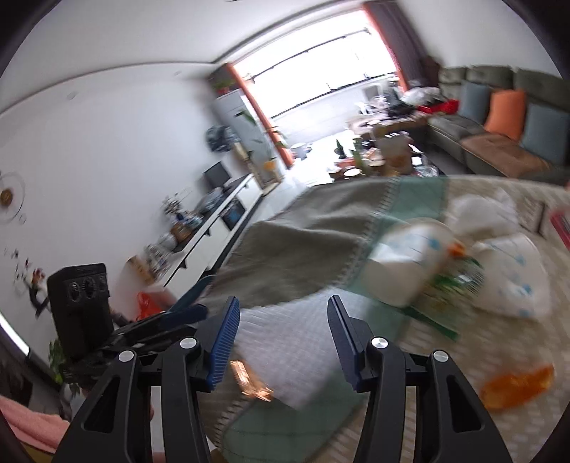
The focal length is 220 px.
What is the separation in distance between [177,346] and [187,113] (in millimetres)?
3387

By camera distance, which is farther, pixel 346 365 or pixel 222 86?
pixel 222 86

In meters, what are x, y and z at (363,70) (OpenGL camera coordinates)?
(1.759, 3.727, -3.299)

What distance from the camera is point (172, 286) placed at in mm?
1582

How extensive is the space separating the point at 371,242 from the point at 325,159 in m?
3.341

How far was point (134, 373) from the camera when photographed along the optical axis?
0.171 feet

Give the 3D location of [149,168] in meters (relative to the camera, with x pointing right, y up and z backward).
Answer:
(-1.396, 0.807, -1.913)

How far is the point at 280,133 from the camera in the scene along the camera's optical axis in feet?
11.084

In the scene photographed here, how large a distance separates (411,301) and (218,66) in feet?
13.688

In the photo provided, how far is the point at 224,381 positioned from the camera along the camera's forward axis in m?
0.198

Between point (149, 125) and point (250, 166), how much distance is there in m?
1.650

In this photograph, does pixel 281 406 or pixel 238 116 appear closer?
pixel 281 406

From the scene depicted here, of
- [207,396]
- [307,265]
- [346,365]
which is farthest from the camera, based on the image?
[307,265]

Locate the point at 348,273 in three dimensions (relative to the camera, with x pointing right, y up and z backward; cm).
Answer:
(7.6, -3.2, -23.9)

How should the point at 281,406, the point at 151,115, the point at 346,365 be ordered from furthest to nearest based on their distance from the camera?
1. the point at 151,115
2. the point at 281,406
3. the point at 346,365

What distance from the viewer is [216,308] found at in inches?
11.42

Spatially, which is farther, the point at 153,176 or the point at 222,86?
the point at 222,86

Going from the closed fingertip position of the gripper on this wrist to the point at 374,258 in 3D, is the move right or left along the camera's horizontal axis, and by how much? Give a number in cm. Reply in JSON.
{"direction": "right", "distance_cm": 8.3}

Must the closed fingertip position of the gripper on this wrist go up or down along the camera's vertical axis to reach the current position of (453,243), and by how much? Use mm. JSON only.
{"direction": "up", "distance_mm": 39}

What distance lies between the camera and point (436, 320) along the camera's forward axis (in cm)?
13.9

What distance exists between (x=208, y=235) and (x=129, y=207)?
2.797 feet

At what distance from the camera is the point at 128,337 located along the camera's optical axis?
0.551 feet

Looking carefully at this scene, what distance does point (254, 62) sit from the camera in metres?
3.324

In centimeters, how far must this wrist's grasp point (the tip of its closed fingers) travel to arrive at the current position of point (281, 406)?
10.9

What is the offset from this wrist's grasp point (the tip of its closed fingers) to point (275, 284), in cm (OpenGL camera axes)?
(-0.8, -1.2, -14.4)

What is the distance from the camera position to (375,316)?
177mm

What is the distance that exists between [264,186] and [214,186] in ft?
2.954
